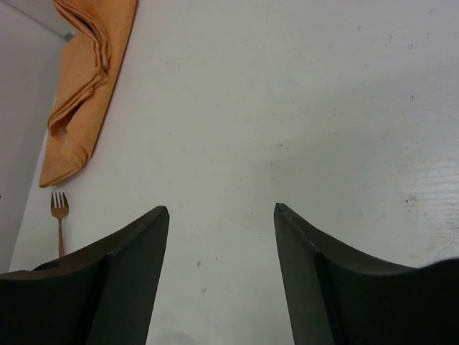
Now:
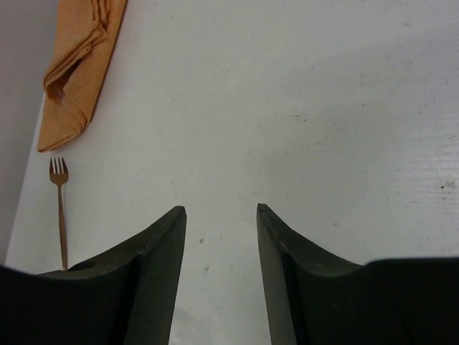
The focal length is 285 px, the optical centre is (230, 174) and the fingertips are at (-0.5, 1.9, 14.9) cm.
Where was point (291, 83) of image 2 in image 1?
[274, 117]
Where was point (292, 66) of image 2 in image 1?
[275, 102]
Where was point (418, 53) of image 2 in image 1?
[378, 89]
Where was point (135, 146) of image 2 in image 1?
[134, 178]
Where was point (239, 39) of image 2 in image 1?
[228, 80]
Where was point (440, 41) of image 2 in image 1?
[395, 79]
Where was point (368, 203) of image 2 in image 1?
[346, 218]
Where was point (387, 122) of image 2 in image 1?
[357, 147]
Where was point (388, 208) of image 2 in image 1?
[363, 222]
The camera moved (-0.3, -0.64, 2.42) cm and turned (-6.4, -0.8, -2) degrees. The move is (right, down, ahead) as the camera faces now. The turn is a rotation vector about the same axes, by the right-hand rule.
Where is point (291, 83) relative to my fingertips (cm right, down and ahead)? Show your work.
Match in image 1: (274, 117)
Lens distortion: small
With the camera's turn undone = (274, 117) rotated by (6.4, 0.8, 2) degrees = (282, 85)
Parallax in x = 282 - 291 = -9 px, too small to triangulate
Depth by eye ≈ 23.6 cm
Right of the camera = (x - centre x) · depth / focal length = (291 - 230) · 23.6 / 285 = 5.1 cm
Down from the camera = (y - centre y) · depth / focal length = (83 - 174) · 23.6 / 285 = -7.5 cm
From the fingertips = (right, down, depth) - fingertips = (5.1, -7.5, 23.6) - (-0.5, 1.9, 14.9) = (5.6, -9.4, 8.7) cm
Between the fingers? no
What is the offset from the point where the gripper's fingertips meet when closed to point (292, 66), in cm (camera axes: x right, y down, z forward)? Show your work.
Match in image 1: (275, 102)
Lens distortion: small
With the camera's turn undone = (275, 102) rotated by (6.4, 0.8, 2) degrees = (284, 69)
Parallax in x = 284 - 292 = -8 px, too small to triangulate
Depth by eye ≈ 23.8 cm
Right of the camera = (x - centre x) · depth / focal length = (292 - 230) · 23.8 / 285 = 5.2 cm
Down from the camera = (y - centre y) · depth / focal length = (66 - 174) · 23.8 / 285 = -9.0 cm
From the fingertips = (right, down, depth) - fingertips = (5.2, -9.0, 23.8) - (-0.5, 1.9, 14.9) = (5.7, -10.9, 8.9) cm
Between the fingers? no
